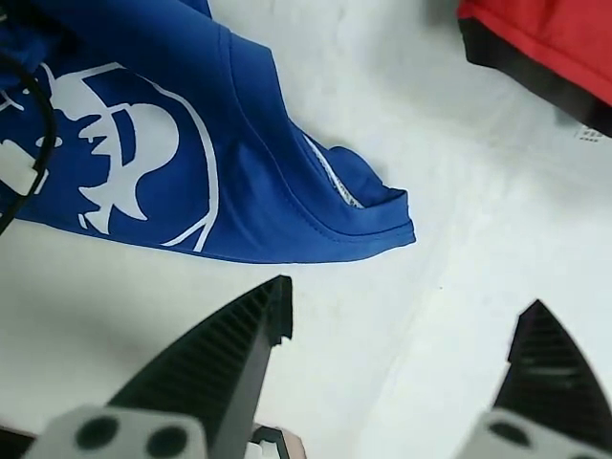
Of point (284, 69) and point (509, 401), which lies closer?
point (509, 401)

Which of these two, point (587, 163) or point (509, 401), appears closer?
point (509, 401)

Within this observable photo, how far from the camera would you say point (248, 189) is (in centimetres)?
21.8

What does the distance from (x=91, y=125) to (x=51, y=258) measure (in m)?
0.08

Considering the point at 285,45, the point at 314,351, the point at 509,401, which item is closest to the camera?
the point at 509,401

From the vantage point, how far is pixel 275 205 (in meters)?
0.22

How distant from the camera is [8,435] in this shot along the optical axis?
27.2cm

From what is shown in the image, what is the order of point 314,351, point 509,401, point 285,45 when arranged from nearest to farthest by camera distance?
1. point 509,401
2. point 285,45
3. point 314,351

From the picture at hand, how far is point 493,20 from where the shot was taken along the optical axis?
0.525ft

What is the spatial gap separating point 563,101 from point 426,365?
16.1 cm

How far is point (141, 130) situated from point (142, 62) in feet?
0.12

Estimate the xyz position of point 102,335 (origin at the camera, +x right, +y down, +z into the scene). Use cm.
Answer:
(-12.4, 6.1, 25.3)

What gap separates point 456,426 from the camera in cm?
27.3

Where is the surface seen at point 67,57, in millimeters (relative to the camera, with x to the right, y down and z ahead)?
(-119, -83, 208)

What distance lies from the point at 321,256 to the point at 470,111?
10.7cm

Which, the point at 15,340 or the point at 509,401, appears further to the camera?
the point at 15,340

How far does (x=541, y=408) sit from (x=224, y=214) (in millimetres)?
174

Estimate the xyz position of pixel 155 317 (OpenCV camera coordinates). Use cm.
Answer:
(-9.2, 5.1, 25.0)

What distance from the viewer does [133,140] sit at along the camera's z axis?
0.716 ft

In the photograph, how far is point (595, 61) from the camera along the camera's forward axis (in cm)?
15.9

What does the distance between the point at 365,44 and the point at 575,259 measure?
0.543ft

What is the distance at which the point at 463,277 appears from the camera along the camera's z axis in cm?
24.6

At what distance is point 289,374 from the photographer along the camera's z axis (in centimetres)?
26.1
